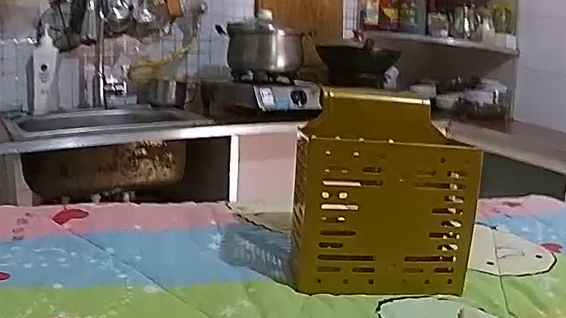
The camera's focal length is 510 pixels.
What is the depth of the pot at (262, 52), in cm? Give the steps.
Actual size ~ 23.5 cm
Opposite edges: (227, 47), (302, 42)
Size in pixels = sqrt((302 - 227)**2 + (47 - 42)**2) = 75 px
Distance = focal length * actual size / size in pixels = 510 * 23.5 / 75 = 159.8 cm
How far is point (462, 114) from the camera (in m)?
1.921
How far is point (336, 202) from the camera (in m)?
0.396
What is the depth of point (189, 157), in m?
1.431
